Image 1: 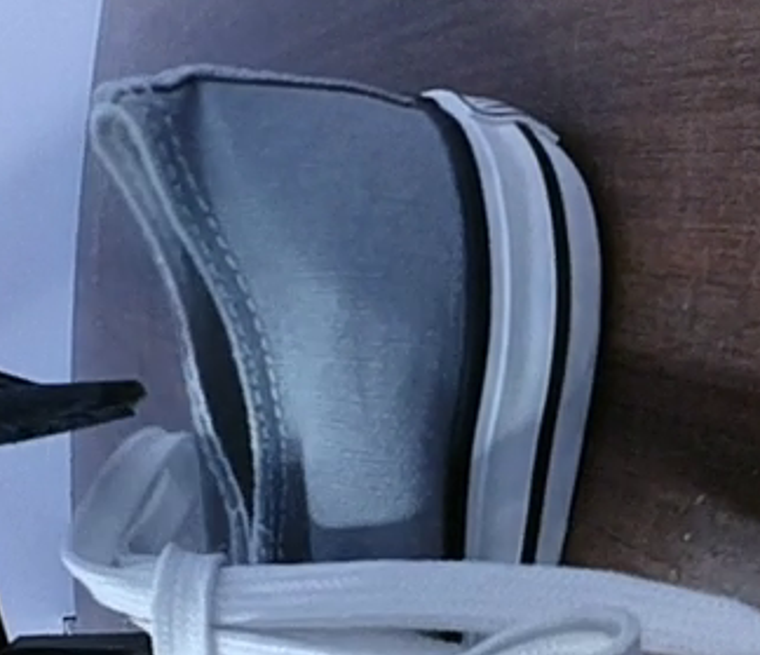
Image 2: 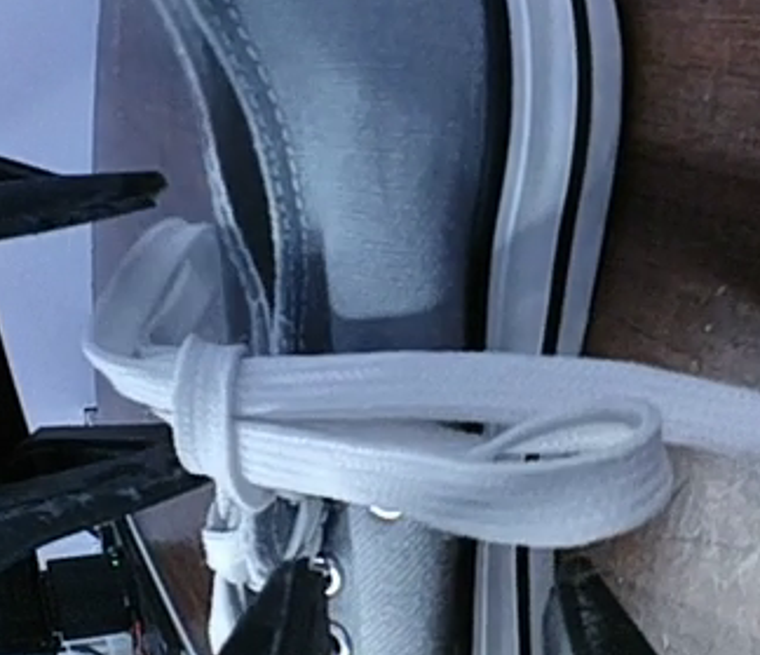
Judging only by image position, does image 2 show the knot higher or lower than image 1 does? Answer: higher
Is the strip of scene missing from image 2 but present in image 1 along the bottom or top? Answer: top
